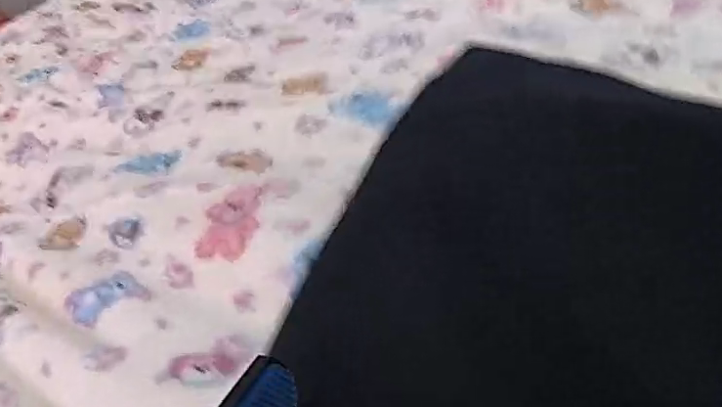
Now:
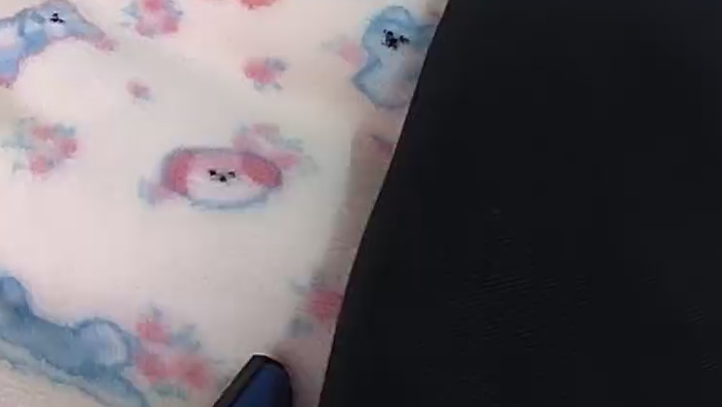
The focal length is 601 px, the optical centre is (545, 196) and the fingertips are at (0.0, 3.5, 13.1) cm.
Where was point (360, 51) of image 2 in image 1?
[291, 275]
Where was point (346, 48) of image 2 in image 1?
[283, 275]
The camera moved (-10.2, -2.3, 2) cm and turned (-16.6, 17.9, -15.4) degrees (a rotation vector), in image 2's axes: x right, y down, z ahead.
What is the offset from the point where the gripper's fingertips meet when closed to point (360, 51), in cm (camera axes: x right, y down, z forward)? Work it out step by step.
In image 1: (291, 275)
Lens distortion: too large to triangulate
Depth by eye ≈ 14.3 cm
Right of the camera ≈ -4.7 cm
Down from the camera ≈ -3.6 cm
Offset = (right, down, depth) - fingertips = (-4.7, -3.6, 14.3) - (0.0, 3.5, 13.1) = (-4.7, -7.1, 1.2) cm
Between the fingers? no
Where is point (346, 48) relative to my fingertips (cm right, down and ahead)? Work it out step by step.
In image 1: (283, 275)
Lens distortion: too large to triangulate
Depth by eye ≈ 14.2 cm
Right of the camera ≈ -5.0 cm
Down from the camera ≈ -3.7 cm
Offset = (right, down, depth) - fingertips = (-5.0, -3.7, 14.2) - (0.0, 3.5, 13.1) = (-5.0, -7.2, 1.1) cm
Between the fingers? no
